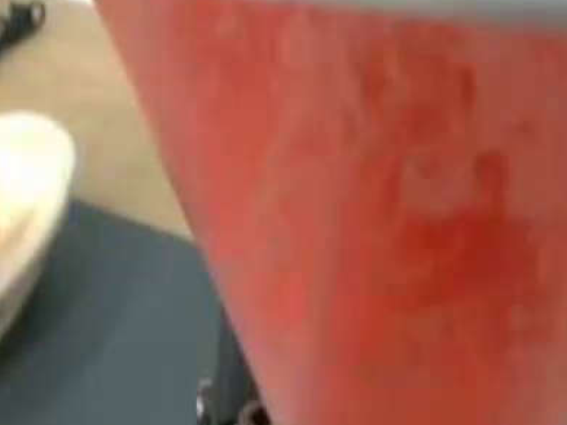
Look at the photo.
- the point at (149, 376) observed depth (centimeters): 46.0
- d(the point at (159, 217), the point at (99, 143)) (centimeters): 12.1
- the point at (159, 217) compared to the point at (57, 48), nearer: point at (159, 217)
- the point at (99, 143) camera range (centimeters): 65.4
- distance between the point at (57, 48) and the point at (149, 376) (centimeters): 41.5
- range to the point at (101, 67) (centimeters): 74.1
